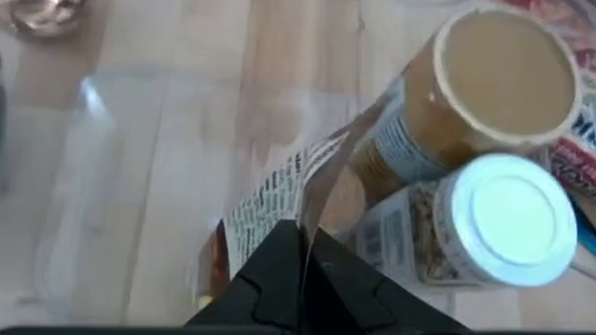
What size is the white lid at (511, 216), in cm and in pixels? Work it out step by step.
Actual size ≈ 4.4 cm
Endpoints: (491, 155), (534, 285)
Size in the image = sqrt((534 - 491)^2 + (285 - 155)^2) = 137 px
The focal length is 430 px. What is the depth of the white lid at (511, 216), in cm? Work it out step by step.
Distance from the camera = focal length * actual size / size in the image = 430 * 4.4 / 137 = 13.8 cm
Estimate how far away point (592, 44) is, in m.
0.261
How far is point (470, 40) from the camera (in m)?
0.160
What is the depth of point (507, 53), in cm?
16.0
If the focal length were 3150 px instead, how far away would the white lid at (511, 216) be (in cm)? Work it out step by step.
Distance from the camera = focal length * actual size / size in the image = 3150 * 4.4 / 137 = 101.2 cm
